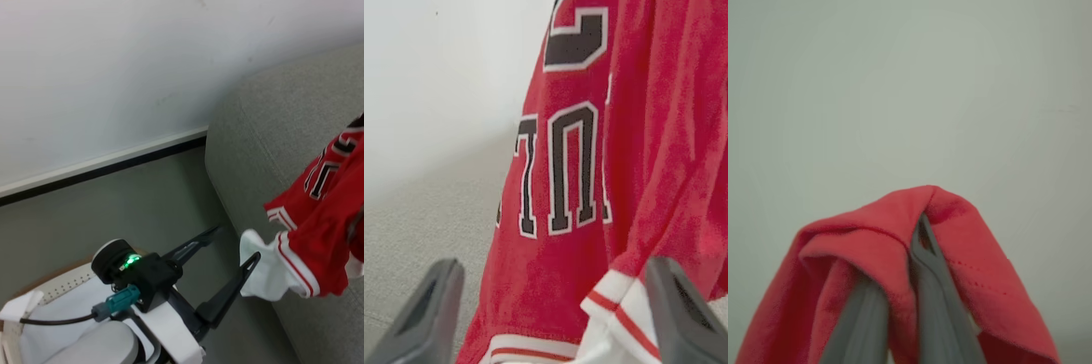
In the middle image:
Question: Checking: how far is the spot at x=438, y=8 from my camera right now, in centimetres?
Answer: around 82.1 centimetres

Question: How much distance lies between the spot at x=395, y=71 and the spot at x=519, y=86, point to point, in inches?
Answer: around 17.9 inches

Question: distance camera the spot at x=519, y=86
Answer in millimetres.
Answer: around 1158 millimetres

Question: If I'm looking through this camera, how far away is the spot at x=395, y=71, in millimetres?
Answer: around 744 millimetres

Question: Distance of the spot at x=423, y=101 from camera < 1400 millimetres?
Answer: yes

